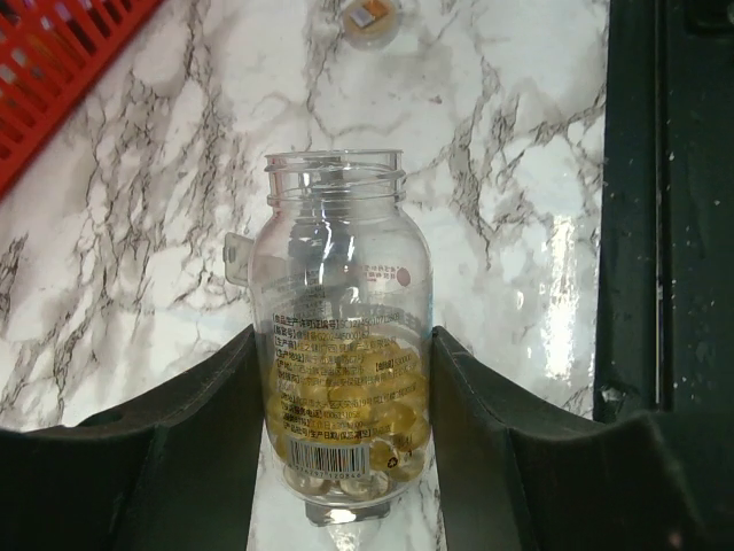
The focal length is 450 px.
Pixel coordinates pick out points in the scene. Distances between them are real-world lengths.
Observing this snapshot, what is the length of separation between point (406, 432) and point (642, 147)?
25.5cm

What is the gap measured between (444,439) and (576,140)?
23.8 cm

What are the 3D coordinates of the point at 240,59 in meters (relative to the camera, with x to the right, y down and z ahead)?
(-0.100, -0.171, 0.344)

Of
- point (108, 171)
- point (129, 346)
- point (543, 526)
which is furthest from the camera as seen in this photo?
point (108, 171)

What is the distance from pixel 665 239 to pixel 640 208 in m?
0.023

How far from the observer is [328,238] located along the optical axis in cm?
10.8

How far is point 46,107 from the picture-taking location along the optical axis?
12.74 inches

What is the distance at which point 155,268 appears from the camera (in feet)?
0.951

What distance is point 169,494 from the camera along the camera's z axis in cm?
7.3

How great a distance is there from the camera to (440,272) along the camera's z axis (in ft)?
0.862

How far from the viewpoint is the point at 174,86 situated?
343 millimetres

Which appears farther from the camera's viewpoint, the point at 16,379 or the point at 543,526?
the point at 16,379

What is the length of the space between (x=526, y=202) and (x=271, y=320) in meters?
0.205

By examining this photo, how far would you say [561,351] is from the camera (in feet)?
0.782

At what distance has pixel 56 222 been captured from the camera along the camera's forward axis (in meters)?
0.314

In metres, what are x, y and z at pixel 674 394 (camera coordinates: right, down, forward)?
(0.155, 0.058, 0.226)

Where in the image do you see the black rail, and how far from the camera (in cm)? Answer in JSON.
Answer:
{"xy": [665, 230], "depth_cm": 25.7}

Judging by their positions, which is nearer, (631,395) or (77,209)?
(631,395)
